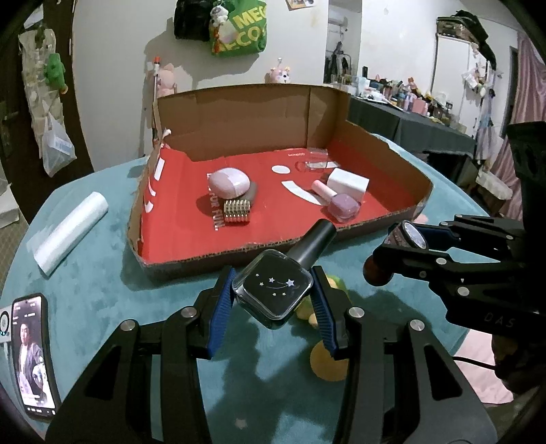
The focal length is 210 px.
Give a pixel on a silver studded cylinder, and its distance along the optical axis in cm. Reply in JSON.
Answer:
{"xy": [237, 211], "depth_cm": 24.1}

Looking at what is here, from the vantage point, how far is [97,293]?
159mm

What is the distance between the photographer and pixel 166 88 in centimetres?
94.1

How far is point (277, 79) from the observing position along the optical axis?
1095 millimetres

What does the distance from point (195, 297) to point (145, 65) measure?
4.555ft

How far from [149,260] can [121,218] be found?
13.9cm

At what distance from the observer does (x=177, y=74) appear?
969 mm

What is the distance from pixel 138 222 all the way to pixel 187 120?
0.773ft

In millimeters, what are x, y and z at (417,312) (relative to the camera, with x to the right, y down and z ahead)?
(150, 96, 161)

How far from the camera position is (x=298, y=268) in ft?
0.36

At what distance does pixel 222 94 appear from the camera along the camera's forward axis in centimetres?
31.0

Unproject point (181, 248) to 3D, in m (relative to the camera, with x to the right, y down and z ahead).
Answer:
(-0.094, 0.031, 0.206)

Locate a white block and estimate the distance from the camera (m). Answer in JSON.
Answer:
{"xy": [347, 182], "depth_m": 0.285}

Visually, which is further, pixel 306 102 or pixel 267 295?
pixel 306 102

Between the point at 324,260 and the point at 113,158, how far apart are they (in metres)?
1.59

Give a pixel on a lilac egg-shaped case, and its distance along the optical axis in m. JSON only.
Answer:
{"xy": [227, 182], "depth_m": 0.238}

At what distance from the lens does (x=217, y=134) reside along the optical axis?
0.35 meters

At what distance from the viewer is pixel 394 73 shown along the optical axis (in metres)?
1.26

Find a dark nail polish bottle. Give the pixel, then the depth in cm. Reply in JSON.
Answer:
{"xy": [273, 291], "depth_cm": 10.0}

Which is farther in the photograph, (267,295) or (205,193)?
(205,193)

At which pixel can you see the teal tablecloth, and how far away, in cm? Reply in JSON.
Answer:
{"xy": [101, 273], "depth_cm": 17.9}

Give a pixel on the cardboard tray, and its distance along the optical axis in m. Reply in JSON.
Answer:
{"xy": [191, 269], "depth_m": 0.179}
